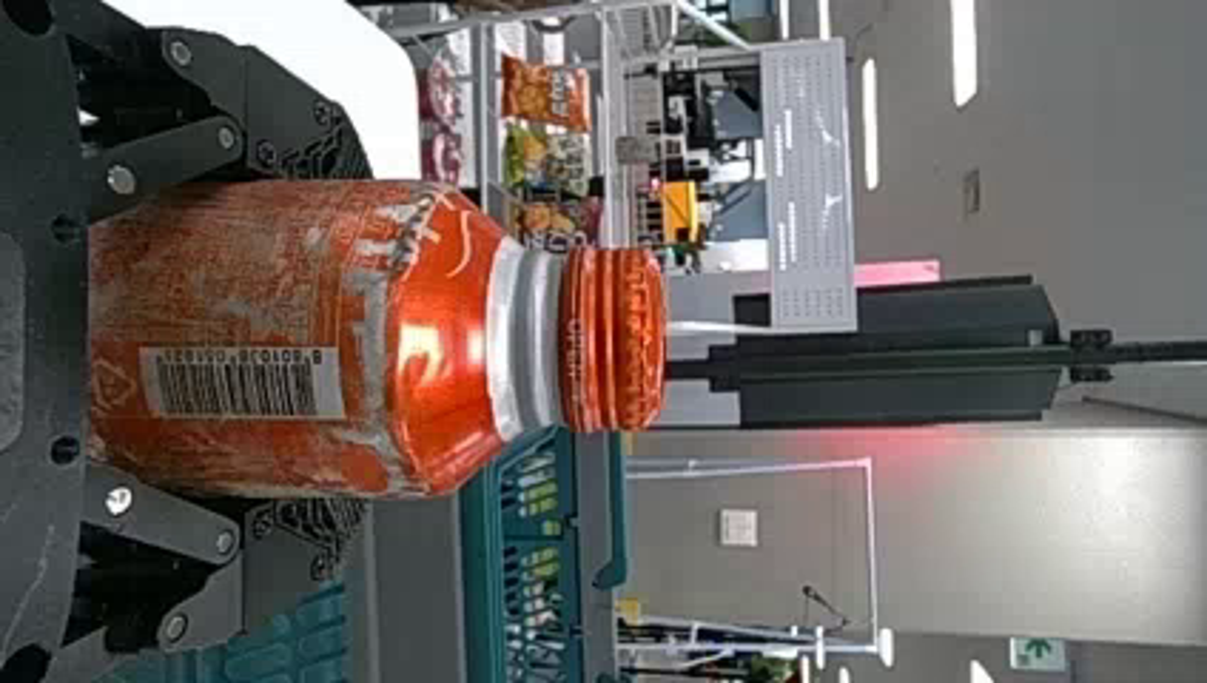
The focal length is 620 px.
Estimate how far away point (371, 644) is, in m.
0.234
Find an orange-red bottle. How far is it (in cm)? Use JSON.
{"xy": [340, 340], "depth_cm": 10.8}
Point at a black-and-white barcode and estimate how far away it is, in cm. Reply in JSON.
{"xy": [246, 368], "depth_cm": 11.1}
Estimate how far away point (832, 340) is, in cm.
143.7
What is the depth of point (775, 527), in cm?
217.3
